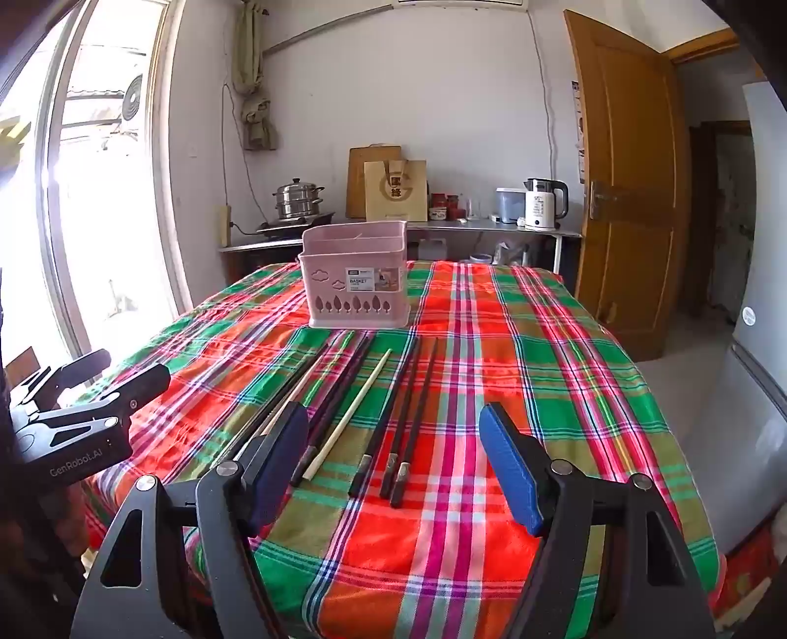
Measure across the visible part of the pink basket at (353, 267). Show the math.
Actual size ≈ 14.3 cm
Edge pixels: (303, 277), (406, 274)
Apparent size = √((406 - 303)² + (277 - 274)²) = 103 px
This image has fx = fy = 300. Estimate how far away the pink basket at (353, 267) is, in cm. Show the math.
Distance from the camera = focal length · actual size / apparent size = 300 · 14.3 / 103 = 41.7 cm
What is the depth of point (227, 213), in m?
1.399
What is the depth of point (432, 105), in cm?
136.1
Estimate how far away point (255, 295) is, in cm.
58.1
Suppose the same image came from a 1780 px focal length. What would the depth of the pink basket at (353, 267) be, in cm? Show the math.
Distance from the camera = focal length · actual size / apparent size = 1780 · 14.3 / 103 = 247.1 cm
